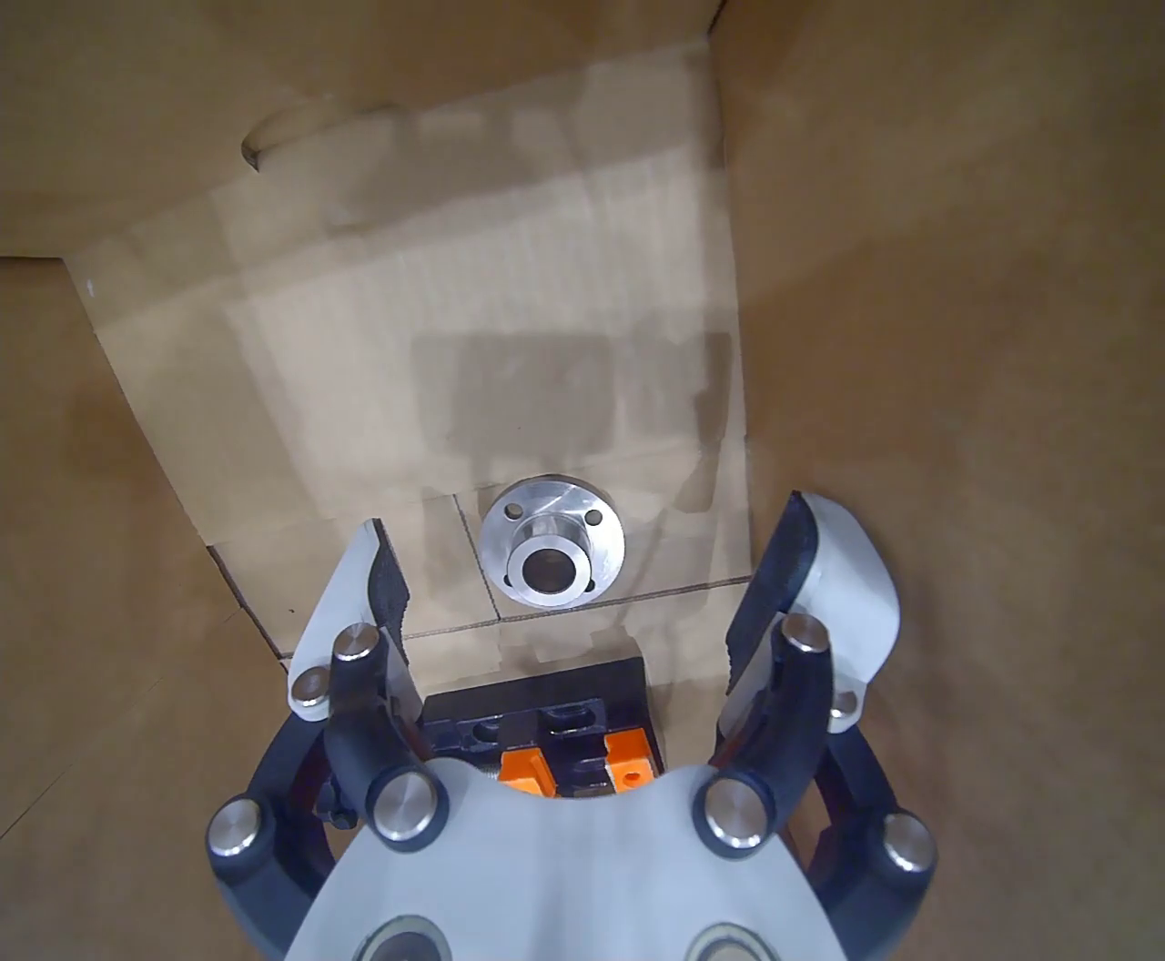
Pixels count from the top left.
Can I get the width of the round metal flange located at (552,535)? Looks like 5.5 cm.
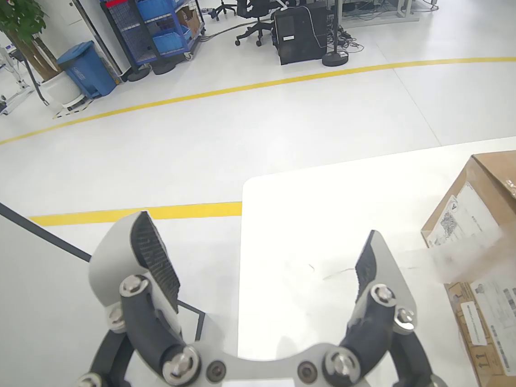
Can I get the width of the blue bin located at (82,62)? Looks like 39.0 cm.
